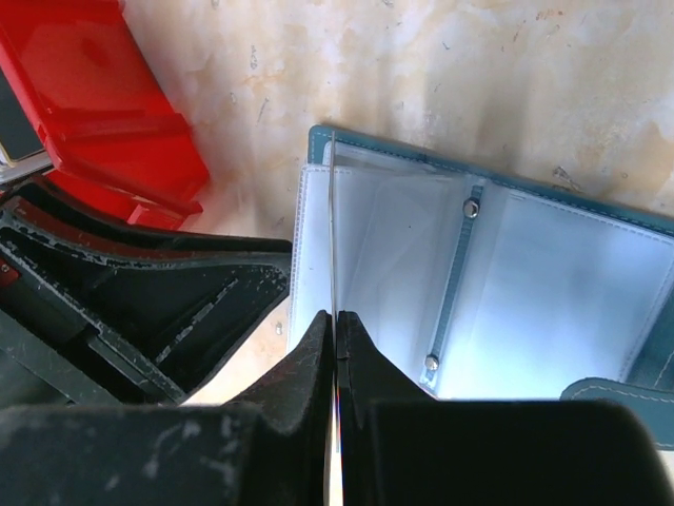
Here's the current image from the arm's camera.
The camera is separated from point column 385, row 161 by 184 millimetres.
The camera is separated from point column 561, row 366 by 162 millimetres.
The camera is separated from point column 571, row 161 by 146 millimetres.
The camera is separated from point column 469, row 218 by 173 millimetres.
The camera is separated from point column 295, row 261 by 177 millimetres.
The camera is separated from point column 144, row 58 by 279 millimetres.
